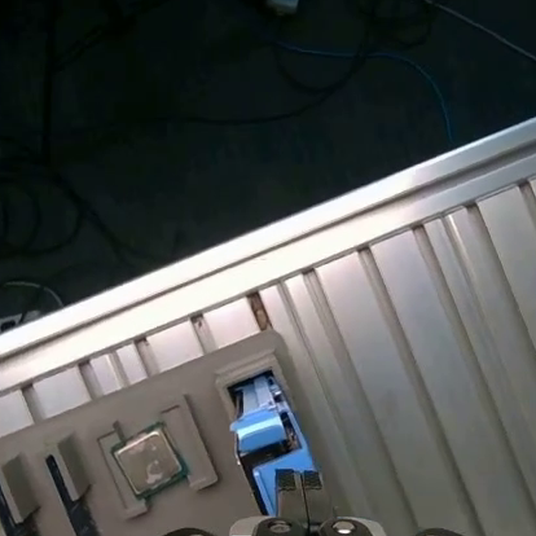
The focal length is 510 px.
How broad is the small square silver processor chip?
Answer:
Maybe 0.033m.
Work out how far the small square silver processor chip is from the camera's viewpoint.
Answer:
About 0.315m.
